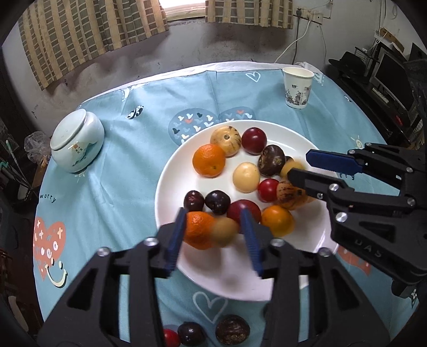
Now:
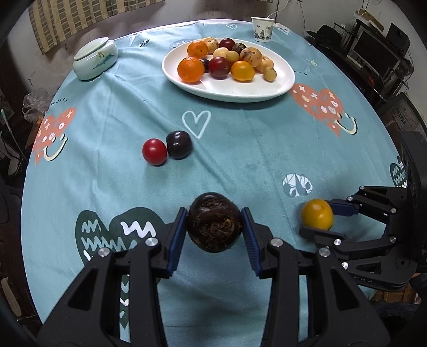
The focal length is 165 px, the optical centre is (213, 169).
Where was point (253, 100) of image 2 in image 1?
hidden
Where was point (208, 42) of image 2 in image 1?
[225, 139]
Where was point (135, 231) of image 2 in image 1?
out of view
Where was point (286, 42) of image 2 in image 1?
[323, 103]
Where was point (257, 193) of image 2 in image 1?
out of view
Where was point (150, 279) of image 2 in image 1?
on the gripper
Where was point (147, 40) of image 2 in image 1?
[141, 108]
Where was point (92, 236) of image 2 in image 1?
out of view
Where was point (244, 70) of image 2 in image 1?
[282, 224]
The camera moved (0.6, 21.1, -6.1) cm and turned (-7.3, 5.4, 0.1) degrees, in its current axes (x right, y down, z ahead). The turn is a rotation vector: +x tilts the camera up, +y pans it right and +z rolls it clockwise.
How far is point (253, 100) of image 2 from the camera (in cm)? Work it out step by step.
In image 1: hidden, so can't triangulate
Depth ≈ 21.7 cm
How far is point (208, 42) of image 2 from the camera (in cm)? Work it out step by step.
In image 1: (225, 139)
Lens distortion: too large to triangulate
Depth ≈ 28.7 cm
